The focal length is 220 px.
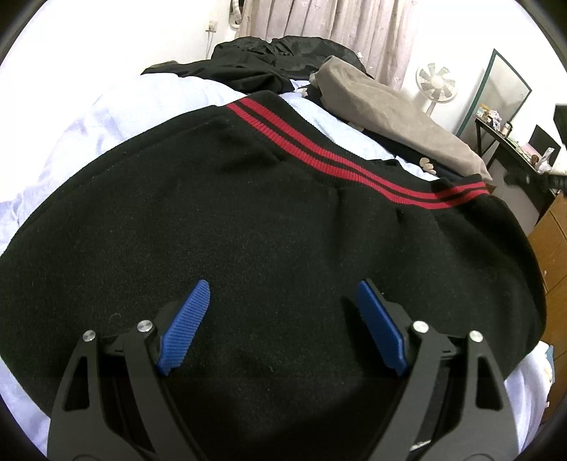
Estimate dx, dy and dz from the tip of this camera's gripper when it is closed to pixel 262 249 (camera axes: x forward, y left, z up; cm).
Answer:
(0.5, 1.2, 2.2)

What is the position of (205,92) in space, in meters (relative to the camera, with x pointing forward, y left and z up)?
(0.247, 0.107, 0.190)

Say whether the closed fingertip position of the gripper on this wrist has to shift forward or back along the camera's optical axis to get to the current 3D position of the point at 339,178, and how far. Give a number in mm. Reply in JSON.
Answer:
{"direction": "forward", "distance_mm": 72}

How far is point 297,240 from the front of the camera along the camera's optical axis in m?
0.146

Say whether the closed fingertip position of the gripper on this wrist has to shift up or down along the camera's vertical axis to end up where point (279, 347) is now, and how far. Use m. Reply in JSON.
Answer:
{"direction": "down", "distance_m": 0.023}

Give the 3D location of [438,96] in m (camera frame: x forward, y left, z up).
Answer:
(1.043, -1.127, 0.958)

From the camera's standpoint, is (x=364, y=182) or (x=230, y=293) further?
(x=364, y=182)

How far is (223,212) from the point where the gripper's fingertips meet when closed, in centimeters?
6.3

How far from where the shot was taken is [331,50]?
33.93 inches

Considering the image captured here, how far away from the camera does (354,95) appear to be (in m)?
0.362

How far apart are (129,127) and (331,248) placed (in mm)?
222

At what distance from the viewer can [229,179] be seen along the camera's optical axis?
0.543ft

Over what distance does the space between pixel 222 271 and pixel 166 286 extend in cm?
3.4

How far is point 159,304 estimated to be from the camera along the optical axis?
0.097 m

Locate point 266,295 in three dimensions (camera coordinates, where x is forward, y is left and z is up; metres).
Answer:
(0.118, 0.009, -0.037)

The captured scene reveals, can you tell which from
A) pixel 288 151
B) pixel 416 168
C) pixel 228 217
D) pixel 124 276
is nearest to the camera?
pixel 124 276

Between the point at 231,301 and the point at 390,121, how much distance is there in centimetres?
44.7

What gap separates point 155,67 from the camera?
0.368m

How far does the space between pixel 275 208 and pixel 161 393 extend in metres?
0.139

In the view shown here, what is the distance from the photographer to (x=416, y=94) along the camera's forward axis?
121.9 cm

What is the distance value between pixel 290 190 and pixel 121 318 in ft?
0.499

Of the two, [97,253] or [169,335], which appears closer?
[169,335]

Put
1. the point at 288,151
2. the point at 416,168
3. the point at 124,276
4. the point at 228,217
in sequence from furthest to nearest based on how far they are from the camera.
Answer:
the point at 416,168 → the point at 288,151 → the point at 228,217 → the point at 124,276

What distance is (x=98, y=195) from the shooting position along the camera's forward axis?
11.7 cm

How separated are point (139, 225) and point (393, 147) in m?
0.466

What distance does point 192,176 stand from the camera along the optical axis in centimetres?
15.5

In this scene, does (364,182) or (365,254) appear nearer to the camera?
(365,254)
